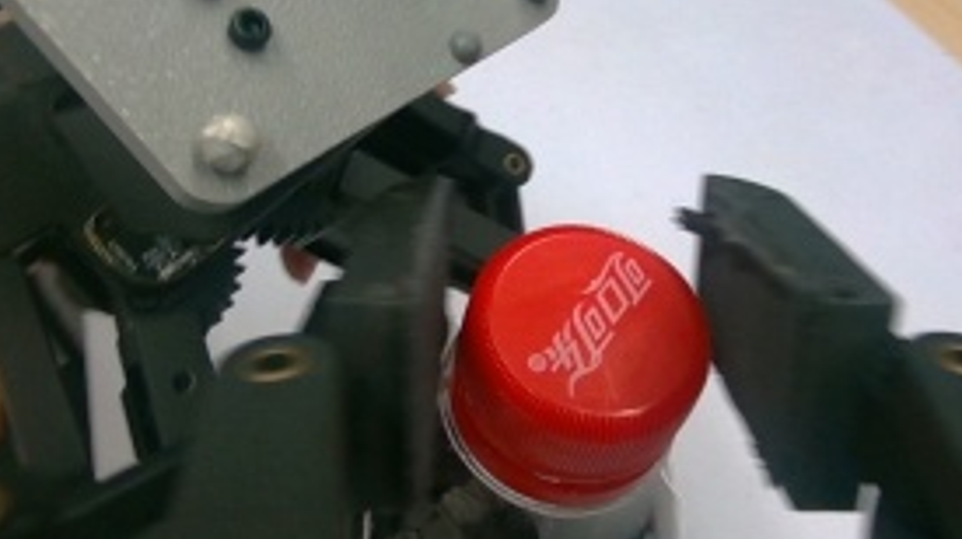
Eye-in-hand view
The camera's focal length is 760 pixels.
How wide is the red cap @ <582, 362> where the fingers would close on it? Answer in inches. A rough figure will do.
1 in or so.
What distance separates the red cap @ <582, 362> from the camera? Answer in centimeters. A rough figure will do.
8 cm or so.
